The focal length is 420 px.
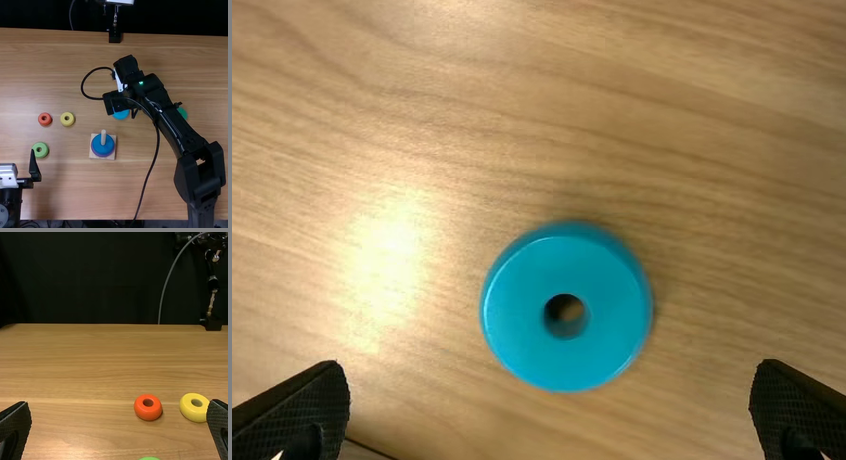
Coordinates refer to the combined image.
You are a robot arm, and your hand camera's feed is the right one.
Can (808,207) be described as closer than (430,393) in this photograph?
Yes

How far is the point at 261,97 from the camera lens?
0.165 metres

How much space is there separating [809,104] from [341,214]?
0.180 meters

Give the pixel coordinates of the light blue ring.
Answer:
[522,317]

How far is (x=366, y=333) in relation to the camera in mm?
175

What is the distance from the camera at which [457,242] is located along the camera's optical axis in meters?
0.166

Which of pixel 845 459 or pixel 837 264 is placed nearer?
pixel 845 459

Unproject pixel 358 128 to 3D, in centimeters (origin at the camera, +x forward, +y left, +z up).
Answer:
(16.3, 7.0, 3.9)

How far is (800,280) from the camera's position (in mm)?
155

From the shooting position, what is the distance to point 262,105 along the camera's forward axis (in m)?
0.166

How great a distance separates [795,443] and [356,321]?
15.8 centimetres

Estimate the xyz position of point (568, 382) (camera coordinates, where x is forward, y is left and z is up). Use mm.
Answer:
(150, -11, -54)

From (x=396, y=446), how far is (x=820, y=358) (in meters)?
0.177

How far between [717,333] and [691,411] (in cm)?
3.4

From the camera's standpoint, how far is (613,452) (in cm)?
17.2

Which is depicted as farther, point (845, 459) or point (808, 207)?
point (808, 207)

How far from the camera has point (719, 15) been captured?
0.476 ft

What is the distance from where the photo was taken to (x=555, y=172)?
6.24 inches
